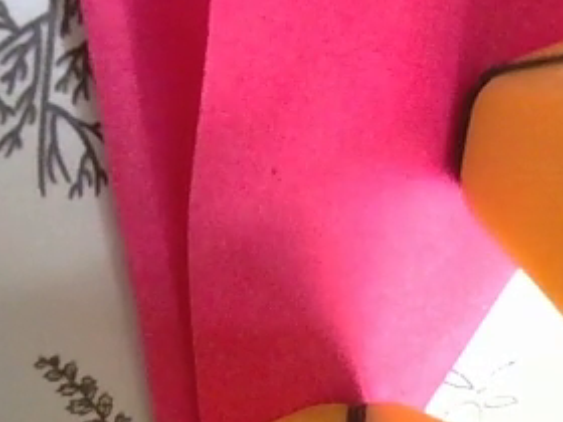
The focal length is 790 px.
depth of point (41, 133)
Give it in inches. about 2.6 in
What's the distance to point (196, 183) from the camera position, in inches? about 2.9 in
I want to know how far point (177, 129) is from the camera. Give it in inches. about 2.7 in
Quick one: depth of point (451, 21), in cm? about 8.1 cm
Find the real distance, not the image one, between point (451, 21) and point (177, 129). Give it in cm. about 3.2 cm
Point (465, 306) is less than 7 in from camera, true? yes
